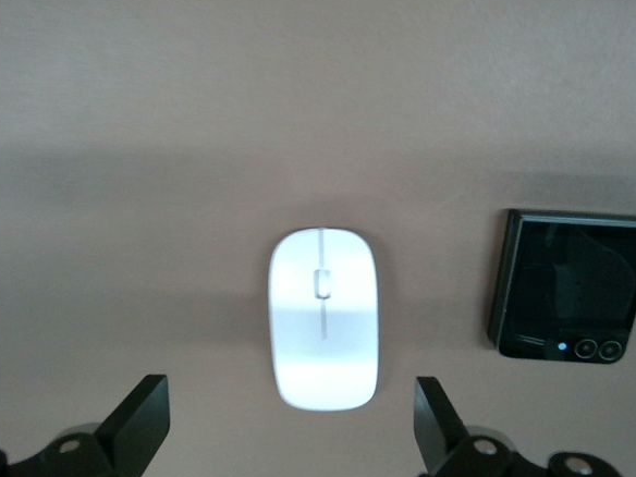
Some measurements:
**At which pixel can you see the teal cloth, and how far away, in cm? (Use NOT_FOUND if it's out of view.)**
NOT_FOUND

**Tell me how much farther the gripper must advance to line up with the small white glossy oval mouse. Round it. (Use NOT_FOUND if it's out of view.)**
Around 6 cm forward.

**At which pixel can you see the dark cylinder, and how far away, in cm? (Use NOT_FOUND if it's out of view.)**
NOT_FOUND

